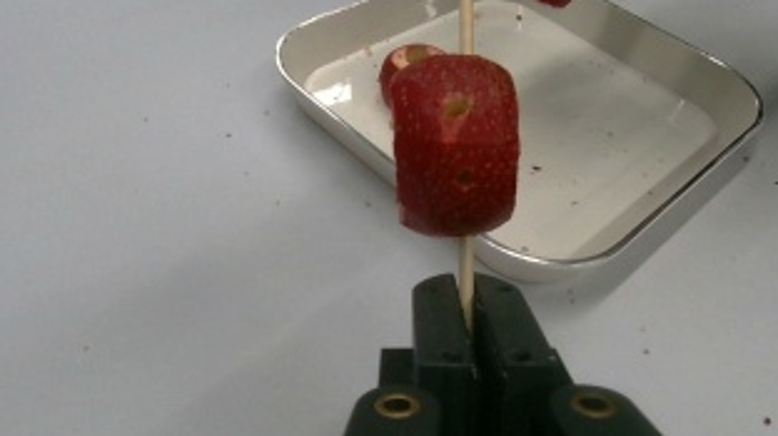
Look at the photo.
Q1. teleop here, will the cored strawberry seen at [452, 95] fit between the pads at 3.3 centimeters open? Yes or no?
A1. Yes

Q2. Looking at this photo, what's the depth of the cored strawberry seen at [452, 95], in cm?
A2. 7.0 centimeters

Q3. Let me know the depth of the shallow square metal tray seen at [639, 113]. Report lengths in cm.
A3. 22.5 centimeters

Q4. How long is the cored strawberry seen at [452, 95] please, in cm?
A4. 2.5 centimeters

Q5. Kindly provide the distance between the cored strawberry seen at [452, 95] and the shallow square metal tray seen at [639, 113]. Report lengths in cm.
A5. 18.6 centimeters

